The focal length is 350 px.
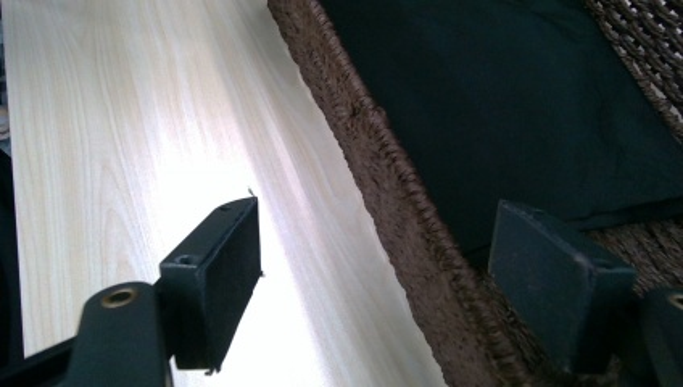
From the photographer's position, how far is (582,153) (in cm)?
20.9

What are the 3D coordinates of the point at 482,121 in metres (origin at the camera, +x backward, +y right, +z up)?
(-0.228, 0.093, 0.048)

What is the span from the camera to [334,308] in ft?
0.757

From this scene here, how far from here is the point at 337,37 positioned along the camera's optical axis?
0.533 feet

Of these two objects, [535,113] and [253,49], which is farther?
[253,49]

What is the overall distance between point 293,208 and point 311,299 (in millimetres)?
66

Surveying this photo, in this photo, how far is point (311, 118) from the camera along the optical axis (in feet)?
0.944

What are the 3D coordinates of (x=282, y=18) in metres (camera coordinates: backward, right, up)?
(-0.270, -0.044, 0.136)

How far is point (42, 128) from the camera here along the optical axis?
29.1cm

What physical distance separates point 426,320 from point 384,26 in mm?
214

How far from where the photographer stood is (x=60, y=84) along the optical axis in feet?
1.011

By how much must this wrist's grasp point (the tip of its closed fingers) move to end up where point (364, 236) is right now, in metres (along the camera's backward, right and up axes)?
(-0.136, 0.009, -0.021)

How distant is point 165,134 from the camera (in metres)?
0.285

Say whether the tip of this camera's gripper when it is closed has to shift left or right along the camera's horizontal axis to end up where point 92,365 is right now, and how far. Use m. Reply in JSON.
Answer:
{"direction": "left", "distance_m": 0.044}

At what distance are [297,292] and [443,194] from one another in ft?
0.382

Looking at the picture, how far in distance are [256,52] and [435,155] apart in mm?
193

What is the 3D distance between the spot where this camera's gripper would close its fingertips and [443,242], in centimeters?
3.2

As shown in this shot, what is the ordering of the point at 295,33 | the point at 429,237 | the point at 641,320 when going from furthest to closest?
the point at 295,33
the point at 429,237
the point at 641,320

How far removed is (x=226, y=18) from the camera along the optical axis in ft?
1.096

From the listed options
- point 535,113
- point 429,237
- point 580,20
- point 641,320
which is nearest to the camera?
point 641,320

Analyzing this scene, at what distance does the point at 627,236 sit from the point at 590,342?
22.6 cm

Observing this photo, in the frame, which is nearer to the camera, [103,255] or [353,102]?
[353,102]

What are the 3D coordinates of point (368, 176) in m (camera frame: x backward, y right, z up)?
(-0.206, 0.016, 0.011)

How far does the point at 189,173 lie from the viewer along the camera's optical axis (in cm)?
27.2

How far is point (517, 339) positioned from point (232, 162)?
233mm

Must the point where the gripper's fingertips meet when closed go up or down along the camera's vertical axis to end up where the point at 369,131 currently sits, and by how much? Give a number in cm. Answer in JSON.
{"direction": "up", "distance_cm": 3.5}
